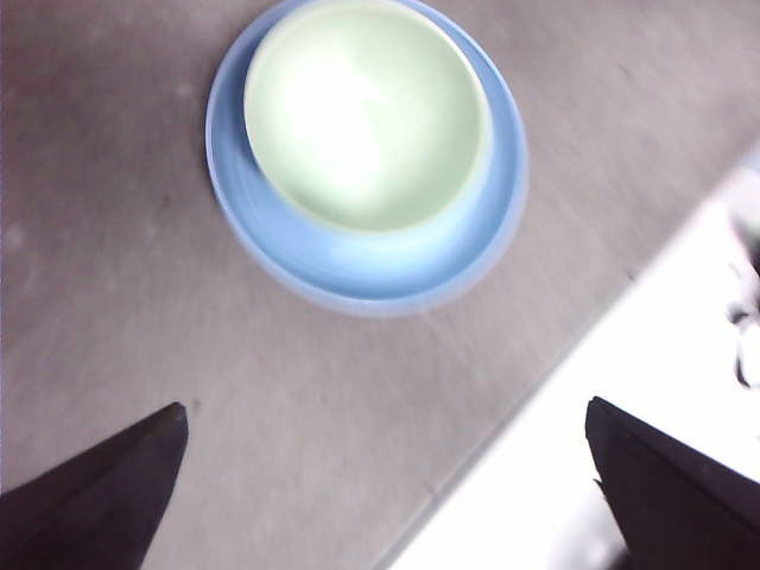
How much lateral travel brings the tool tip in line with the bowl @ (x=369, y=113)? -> 0.5 inches left.
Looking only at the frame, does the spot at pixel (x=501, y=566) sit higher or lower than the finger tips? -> Lower.
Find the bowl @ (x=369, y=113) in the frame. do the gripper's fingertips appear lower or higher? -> Lower.
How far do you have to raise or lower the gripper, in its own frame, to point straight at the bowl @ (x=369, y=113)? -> 2.1 inches up.
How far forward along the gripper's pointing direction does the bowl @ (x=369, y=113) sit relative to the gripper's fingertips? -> 10.6 inches.
